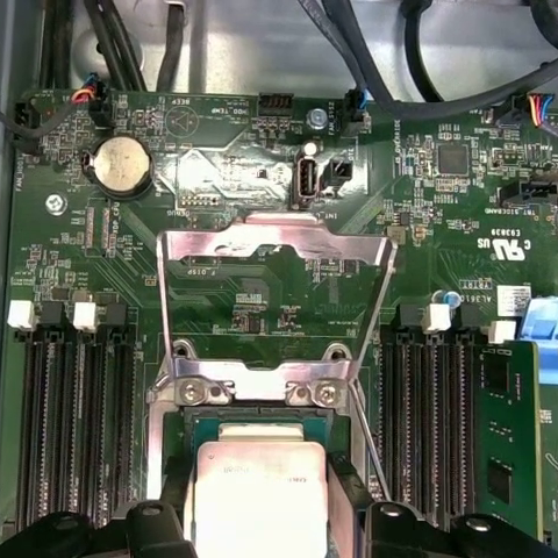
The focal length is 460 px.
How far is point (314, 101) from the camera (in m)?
0.17
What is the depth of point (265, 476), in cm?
14.9
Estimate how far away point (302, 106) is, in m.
0.17
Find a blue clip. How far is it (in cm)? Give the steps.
Position in the image: (546, 319)
Edge pixels: (543, 384), (548, 298)
Span in pixels = sqrt((548 - 543)^2 + (384 - 298)^2) = 86 px
True span ≈ 3.0 cm
Depth = focal length * true span / span in pixels = 460 * 3.0 / 86 = 16.0 cm
